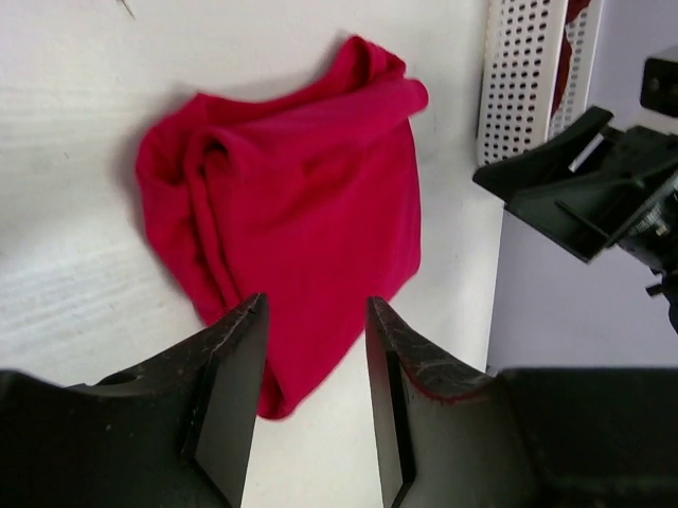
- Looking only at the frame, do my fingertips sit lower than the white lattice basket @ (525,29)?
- Yes.
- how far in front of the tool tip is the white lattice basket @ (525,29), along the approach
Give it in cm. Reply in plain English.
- In the gripper's forward direction, the gap from the tips to the white lattice basket @ (525,29) measures 38.9 centimeters.
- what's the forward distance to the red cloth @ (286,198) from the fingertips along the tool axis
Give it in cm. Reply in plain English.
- In the gripper's forward direction, the gap from the tips to the red cloth @ (286,198) measures 10.2 centimeters.
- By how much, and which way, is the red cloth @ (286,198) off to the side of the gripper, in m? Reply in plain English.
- The arm's lateral step to align the jaws with the red cloth @ (286,198) is 0.022 meters left.
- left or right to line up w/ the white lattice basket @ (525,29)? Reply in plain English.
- Relative to my fingers, the white lattice basket @ (525,29) is on my right.
